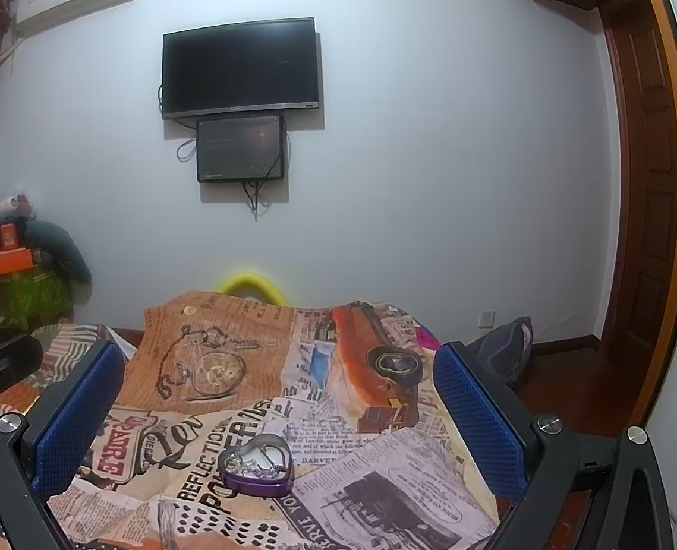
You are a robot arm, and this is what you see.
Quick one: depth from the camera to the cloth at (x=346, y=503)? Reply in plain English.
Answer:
1.3 ft from the camera.
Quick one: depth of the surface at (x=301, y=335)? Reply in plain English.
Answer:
3.3 ft from the camera.
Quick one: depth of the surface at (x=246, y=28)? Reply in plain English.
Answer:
4.4 ft from the camera.
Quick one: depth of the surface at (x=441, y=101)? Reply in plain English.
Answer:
5.0 ft from the camera.
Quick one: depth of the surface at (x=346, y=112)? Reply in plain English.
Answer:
5.0 ft from the camera.
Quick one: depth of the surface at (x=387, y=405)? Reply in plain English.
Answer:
2.5 ft from the camera.
